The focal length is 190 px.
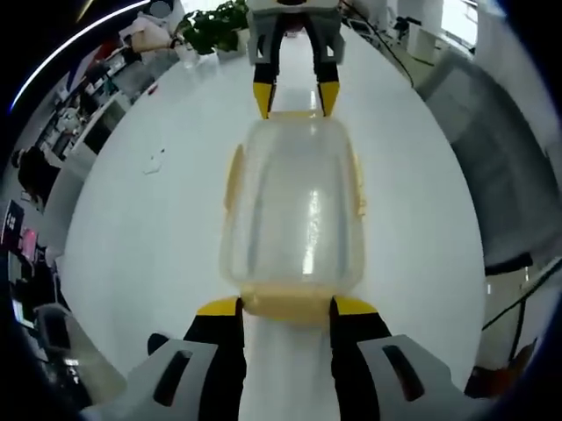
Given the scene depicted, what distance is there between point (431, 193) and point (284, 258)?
8.76 inches

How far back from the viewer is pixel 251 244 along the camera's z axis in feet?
0.666

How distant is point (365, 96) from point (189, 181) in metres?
0.374

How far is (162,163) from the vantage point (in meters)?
0.314

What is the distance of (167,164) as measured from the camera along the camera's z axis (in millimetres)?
308

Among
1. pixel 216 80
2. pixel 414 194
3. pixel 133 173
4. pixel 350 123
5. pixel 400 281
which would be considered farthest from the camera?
pixel 216 80

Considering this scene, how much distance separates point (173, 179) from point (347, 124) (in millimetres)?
315

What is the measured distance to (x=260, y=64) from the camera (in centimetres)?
15.0

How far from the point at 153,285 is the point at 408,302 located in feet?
1.122

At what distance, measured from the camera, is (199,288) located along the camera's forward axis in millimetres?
201

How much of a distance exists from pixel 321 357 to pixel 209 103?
53.0 centimetres

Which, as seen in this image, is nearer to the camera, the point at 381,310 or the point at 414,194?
the point at 381,310

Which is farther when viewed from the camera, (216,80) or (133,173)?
(216,80)

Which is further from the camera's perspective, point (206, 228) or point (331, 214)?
point (206, 228)

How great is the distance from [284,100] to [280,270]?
1.040 feet

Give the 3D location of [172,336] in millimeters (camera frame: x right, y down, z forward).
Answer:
(-155, 172, 176)

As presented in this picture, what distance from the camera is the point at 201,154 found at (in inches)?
11.71

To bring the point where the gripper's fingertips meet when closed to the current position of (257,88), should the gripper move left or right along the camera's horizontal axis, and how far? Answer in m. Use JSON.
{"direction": "left", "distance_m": 0.028}

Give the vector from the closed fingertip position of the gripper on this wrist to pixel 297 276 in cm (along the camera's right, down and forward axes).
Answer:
(1.4, 1.7, 5.6)

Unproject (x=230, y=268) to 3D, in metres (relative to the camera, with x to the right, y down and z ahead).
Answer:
(-0.065, 0.069, 0.205)

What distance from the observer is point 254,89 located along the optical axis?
0.553 ft

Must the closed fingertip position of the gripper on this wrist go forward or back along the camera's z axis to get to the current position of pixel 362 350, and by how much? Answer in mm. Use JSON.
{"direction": "back", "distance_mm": 72}

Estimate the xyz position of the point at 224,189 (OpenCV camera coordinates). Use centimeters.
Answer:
(-8.8, -3.1, 25.6)

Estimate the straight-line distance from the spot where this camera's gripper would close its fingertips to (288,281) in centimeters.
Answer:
5.9

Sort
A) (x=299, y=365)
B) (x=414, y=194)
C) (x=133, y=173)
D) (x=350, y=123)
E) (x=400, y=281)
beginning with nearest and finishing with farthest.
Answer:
(x=299, y=365), (x=400, y=281), (x=414, y=194), (x=350, y=123), (x=133, y=173)

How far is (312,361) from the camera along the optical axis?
151 millimetres

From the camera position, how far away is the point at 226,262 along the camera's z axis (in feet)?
0.688
